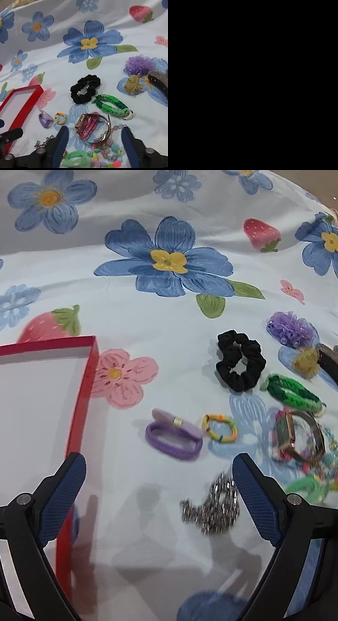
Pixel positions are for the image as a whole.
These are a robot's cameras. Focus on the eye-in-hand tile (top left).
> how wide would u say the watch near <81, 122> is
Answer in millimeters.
67 millimeters
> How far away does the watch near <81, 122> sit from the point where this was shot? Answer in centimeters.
21.5 centimeters
